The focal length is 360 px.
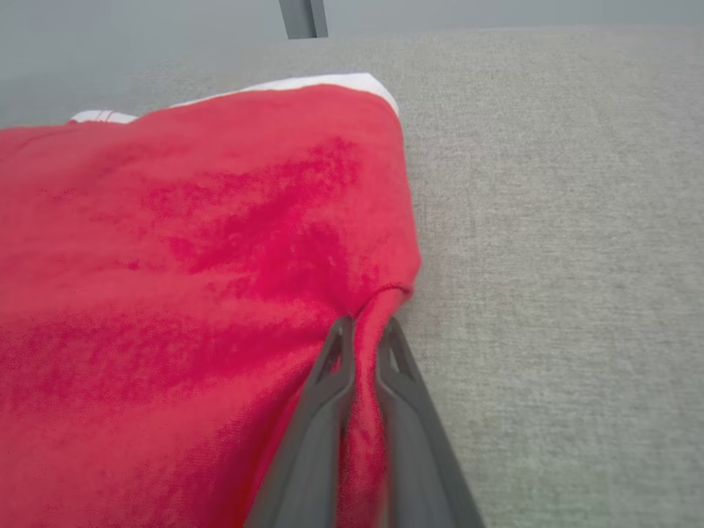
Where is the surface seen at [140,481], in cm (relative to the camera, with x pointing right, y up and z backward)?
(-4.9, -5.0, -7.9)

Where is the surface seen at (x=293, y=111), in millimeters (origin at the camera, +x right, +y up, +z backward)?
(-22, 57, -141)

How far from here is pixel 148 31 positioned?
60.3cm

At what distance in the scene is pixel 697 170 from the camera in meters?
0.139

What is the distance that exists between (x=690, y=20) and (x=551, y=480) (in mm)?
690

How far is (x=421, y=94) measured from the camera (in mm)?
195

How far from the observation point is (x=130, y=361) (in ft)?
0.325

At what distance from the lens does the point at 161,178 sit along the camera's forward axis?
0.134 metres

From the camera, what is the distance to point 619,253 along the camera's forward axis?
0.117 meters

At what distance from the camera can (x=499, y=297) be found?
111mm

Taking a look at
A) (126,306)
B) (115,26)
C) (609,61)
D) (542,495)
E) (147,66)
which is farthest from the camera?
(115,26)

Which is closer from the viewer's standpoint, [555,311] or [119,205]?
[555,311]

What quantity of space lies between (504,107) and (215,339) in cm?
16.7

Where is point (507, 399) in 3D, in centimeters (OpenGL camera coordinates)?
(4.1, -3.6, -9.3)

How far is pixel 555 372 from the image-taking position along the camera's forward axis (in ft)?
0.313

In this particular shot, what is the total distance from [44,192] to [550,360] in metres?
0.177

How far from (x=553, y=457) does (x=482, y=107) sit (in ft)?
0.519

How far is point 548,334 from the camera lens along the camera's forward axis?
0.335 ft

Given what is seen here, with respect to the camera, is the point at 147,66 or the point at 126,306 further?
the point at 147,66

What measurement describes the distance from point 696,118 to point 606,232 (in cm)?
9.7

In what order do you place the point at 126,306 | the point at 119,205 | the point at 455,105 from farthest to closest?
the point at 455,105 → the point at 119,205 → the point at 126,306

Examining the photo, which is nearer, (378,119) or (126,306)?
(126,306)

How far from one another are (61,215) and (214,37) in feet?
1.954
